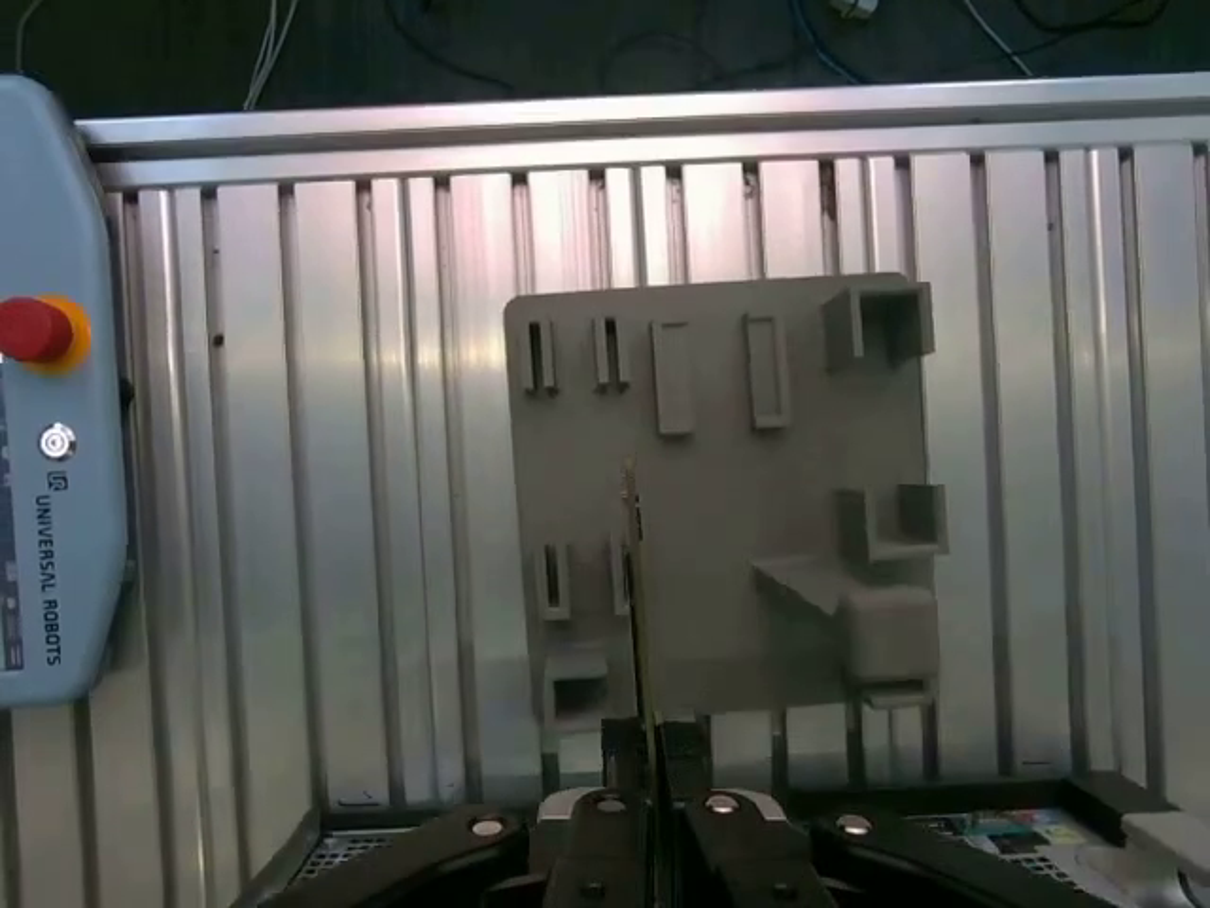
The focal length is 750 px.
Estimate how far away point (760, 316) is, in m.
0.36
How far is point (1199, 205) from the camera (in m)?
0.39
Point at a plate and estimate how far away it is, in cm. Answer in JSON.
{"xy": [795, 436], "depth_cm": 37.7}
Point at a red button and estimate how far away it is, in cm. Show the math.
Pixel: (33, 330)
Edges: (36, 299), (36, 362)
Apparent size = 362 - 299 = 63 px
Real size ≈ 2.7 cm
Distance = focal length · real size / apparent size = 750 · 2.7 / 63 = 32.1 cm
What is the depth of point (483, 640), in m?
0.38
